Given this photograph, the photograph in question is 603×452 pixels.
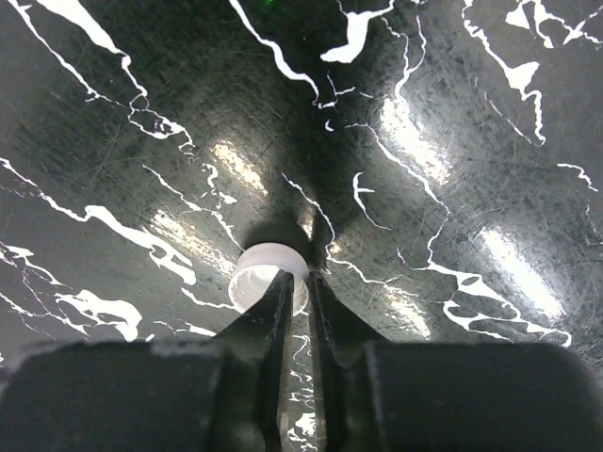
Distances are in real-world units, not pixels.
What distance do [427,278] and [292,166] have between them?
0.075m

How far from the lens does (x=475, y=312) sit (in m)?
0.166

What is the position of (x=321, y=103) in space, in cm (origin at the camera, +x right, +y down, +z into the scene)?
(0.5, -3.9, 11.2)

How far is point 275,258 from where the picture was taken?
139mm

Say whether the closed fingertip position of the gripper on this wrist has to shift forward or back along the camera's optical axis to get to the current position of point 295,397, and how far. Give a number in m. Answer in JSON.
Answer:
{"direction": "forward", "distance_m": 0.069}

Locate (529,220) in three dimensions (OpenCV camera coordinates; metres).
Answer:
(0.082, -0.003, 0.134)

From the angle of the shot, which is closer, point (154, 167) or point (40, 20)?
point (40, 20)

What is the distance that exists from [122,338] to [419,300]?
150 mm

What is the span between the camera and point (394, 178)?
0.416 feet

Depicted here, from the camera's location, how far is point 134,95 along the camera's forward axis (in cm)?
11.4

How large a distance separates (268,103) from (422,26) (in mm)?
48

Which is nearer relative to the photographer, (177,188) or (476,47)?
(476,47)

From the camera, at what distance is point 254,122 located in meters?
0.117

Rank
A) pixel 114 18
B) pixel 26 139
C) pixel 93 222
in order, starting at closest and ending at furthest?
pixel 114 18
pixel 26 139
pixel 93 222

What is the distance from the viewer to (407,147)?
12.0 centimetres

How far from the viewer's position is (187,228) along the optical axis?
0.144 metres

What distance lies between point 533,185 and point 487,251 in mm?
31

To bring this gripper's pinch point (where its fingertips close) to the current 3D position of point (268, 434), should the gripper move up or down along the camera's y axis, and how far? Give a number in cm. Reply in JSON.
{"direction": "down", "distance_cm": 2.1}

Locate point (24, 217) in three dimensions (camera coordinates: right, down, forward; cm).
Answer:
(-11.1, -0.5, 14.5)

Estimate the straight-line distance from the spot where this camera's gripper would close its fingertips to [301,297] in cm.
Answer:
0.8

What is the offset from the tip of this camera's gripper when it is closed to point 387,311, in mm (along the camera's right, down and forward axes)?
(39, 18, 18)

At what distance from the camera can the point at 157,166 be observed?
5.05 inches

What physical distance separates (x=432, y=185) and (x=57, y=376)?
0.120 m

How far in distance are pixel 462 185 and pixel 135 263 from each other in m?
0.134

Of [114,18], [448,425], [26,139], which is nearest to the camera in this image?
[448,425]

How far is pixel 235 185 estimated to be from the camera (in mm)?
132

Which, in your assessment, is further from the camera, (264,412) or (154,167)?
(154,167)
